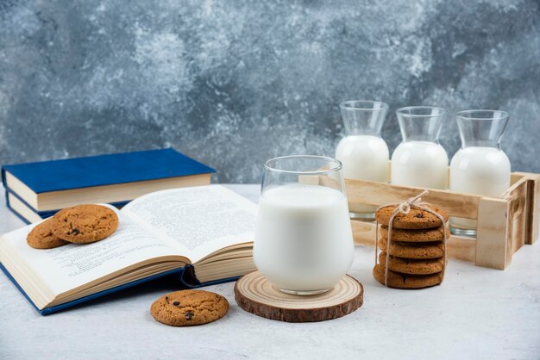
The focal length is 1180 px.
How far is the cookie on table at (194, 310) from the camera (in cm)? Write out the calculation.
Endpoints: (150, 307), (229, 307)
Physical span ≈ 6.6 cm
Span in the image = 229 - 150 = 79 px
Distance = focal length × physical span / span in the image = 1180 × 6.6 / 79 = 98.6 cm
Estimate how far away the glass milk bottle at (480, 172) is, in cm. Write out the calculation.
Endpoints: (475, 110), (475, 236)
Physical span ≈ 12.1 cm
Span in the image = 236 - 110 = 126 px
Distance = focal length × physical span / span in the image = 1180 × 12.1 / 126 = 113.3 cm
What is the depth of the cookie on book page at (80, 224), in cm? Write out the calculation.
Endpoints: (50, 223), (119, 223)
Physical span ≈ 6.2 cm
Span in the image = 119 - 50 = 69 px
Distance = focal length × physical span / span in the image = 1180 × 6.2 / 69 = 106.0 cm
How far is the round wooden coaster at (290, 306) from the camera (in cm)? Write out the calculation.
Endpoints: (234, 294), (363, 300)
Physical span ≈ 10.8 cm
Span in the image = √((363 - 234)² + (300 - 294)²) = 129 px
Distance = focal length × physical span / span in the image = 1180 × 10.8 / 129 = 98.8 cm
